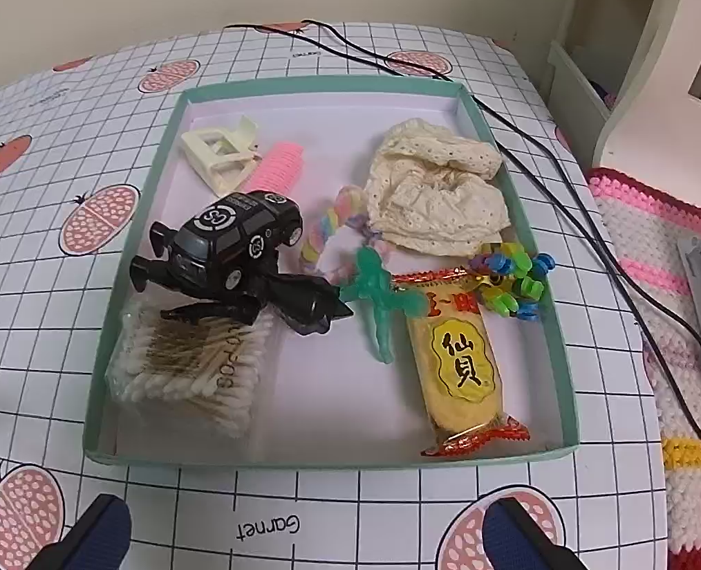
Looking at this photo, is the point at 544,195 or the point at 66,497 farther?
the point at 544,195

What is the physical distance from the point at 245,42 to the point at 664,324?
0.50 m

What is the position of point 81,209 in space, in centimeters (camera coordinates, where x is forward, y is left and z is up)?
(28.3, 20.5, 6.9)

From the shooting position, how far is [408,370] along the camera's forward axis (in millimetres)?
214

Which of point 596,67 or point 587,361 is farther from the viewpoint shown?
point 596,67

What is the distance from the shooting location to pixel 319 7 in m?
0.48

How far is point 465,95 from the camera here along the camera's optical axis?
32.2cm

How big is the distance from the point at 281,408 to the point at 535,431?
133 mm

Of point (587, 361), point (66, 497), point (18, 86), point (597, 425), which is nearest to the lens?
point (66, 497)

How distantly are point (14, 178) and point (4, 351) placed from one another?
0.684ft

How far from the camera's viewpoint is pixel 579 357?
0.742 feet

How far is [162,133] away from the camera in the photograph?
13.09 inches

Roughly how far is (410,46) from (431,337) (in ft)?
1.26

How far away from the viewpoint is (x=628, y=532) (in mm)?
169

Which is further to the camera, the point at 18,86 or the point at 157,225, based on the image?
the point at 18,86

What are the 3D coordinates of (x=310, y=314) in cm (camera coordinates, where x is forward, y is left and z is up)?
(19.7, 1.9, -1.4)

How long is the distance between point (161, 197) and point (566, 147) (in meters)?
0.34

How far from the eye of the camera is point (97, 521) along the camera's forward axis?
72mm

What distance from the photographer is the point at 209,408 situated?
0.17m

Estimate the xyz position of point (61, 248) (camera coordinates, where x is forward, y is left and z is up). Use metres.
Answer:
(0.261, 0.209, 0.037)

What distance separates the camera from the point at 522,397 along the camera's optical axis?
0.684ft

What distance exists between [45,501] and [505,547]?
22.6 centimetres

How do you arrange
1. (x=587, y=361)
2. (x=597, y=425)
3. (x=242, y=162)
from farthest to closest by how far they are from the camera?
1. (x=242, y=162)
2. (x=587, y=361)
3. (x=597, y=425)
